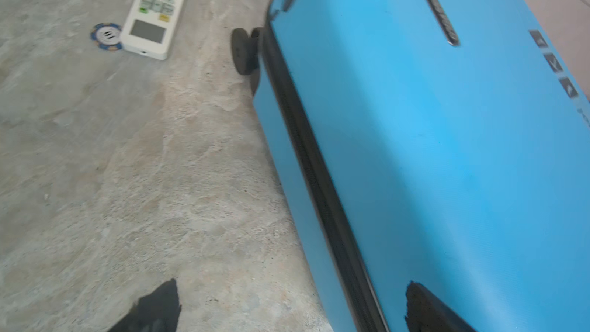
<question>Suppose the picture is rotated 270 degrees counterclockwise. Is the white remote then in the bottom or top half?</question>
<answer>Top</answer>
<question>Does moving the white remote to the image centre require increasing its x-coordinate?</question>
<answer>Yes</answer>
